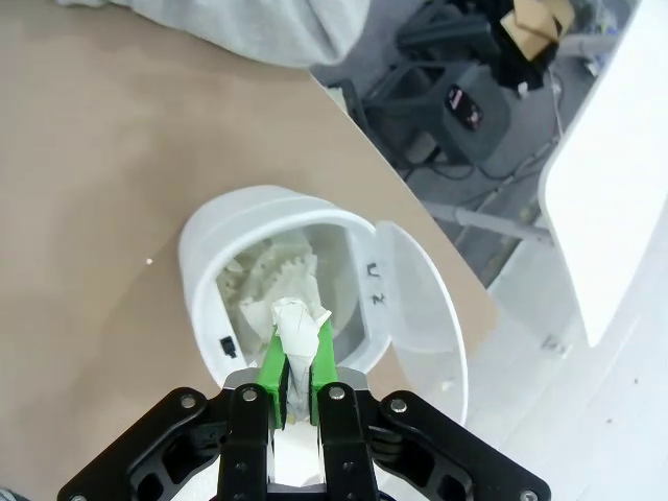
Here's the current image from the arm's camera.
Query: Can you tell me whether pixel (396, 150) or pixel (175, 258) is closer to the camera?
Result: Pixel (175, 258) is in front.
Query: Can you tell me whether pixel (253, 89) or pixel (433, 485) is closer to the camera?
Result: Pixel (433, 485) is in front.
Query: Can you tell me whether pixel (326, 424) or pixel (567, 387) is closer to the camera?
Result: Pixel (326, 424) is in front.
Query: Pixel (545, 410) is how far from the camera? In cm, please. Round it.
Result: 121 cm from the camera.
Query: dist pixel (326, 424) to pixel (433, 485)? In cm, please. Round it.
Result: The distance is about 4 cm.
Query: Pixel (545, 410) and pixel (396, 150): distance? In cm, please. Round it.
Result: About 114 cm.
